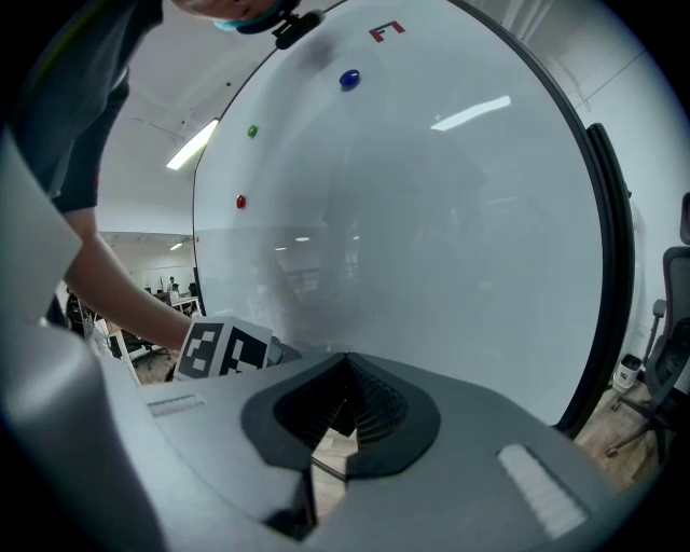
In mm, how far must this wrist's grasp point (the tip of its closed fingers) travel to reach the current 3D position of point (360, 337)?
86

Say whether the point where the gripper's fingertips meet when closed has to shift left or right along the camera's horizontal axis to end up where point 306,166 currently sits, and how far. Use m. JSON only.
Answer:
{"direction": "left", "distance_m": 0.048}

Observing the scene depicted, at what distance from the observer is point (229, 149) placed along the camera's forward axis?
342 millimetres

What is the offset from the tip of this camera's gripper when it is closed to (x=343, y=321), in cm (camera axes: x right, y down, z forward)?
(0.3, 0.9, 9.0)

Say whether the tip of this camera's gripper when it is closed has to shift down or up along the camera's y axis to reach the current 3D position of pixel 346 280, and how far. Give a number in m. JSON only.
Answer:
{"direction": "up", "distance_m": 0.043}

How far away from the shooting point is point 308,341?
0.237m

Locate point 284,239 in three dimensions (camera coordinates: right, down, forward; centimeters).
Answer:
(-9.6, -4.9, 23.8)

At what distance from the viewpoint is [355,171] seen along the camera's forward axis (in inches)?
6.39

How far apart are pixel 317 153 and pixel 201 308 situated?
0.988 m

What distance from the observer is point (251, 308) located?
0.334 m

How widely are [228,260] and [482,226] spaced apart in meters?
0.511

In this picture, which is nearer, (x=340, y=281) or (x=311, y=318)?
(x=340, y=281)

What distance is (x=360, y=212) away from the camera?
0.166m

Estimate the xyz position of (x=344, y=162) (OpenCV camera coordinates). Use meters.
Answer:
(-0.003, -0.126, 0.167)

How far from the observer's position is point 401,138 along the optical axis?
0.130 m

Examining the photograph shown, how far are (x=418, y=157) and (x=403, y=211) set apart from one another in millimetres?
54

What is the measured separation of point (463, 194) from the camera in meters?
0.113

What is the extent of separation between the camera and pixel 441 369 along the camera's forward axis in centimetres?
13.8

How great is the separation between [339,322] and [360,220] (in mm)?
126

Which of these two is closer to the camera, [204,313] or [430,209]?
[430,209]

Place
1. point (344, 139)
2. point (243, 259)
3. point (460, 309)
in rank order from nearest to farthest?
point (460, 309) < point (344, 139) < point (243, 259)

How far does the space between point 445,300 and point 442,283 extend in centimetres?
1.6

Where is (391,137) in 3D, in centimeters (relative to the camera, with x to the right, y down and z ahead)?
(4.6, -13.6, 13.5)

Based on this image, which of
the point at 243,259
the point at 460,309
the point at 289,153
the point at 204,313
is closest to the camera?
the point at 460,309

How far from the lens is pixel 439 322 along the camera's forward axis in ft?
0.450

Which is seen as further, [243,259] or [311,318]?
[243,259]

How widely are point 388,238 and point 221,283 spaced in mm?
527
